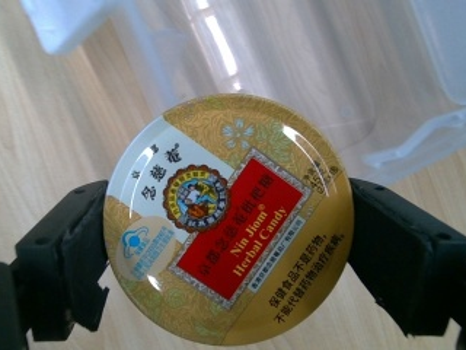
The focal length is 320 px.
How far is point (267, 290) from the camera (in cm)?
8.3
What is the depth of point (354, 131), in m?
0.259
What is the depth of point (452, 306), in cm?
6.6
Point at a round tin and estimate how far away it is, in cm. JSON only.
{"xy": [230, 209], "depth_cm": 8.2}
